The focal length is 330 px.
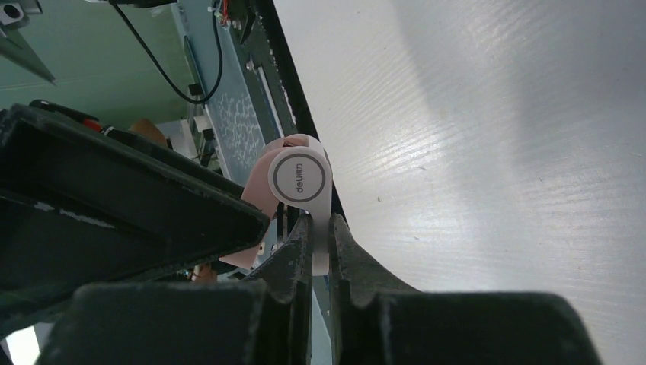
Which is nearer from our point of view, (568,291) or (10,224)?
(10,224)

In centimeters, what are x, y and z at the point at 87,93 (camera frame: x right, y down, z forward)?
(-111.5, -42.1, 151.8)

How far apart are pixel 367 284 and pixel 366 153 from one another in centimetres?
20.3

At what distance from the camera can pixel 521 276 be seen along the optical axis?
0.174 meters

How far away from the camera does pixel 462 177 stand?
0.622ft

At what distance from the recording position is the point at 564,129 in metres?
0.135

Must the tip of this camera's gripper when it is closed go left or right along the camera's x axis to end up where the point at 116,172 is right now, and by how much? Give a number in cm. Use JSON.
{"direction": "left", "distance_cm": 6.4}

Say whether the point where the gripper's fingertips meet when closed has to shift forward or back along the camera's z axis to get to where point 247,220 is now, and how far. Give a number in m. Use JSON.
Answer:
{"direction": "back", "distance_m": 0.032}

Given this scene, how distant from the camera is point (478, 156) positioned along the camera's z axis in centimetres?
17.6

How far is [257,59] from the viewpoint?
41.7 cm

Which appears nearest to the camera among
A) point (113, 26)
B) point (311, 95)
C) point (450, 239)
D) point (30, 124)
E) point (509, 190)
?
point (30, 124)

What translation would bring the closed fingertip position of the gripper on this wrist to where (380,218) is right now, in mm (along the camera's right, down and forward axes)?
(48, 13, 129)

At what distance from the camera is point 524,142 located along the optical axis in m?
0.152

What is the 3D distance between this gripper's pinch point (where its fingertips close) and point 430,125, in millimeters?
98

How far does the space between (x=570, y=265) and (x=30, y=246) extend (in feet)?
0.684

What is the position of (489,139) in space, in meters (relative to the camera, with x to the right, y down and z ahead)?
(0.084, -0.022, 0.168)

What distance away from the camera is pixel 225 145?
0.744 metres

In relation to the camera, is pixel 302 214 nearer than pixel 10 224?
No

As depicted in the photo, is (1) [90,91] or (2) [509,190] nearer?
(2) [509,190]

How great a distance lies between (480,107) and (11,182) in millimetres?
188

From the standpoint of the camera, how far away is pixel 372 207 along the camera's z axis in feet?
0.934

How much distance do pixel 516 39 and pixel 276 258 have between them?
0.138 metres

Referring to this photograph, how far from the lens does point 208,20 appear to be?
1.851 feet

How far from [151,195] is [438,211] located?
0.559ft

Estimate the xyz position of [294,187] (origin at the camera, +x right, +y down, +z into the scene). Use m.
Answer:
(-0.013, 0.002, 0.131)

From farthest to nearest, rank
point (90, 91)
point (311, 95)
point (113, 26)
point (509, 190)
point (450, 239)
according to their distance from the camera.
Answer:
point (90, 91) > point (113, 26) > point (311, 95) > point (450, 239) > point (509, 190)

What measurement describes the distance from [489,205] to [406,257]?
0.098 metres
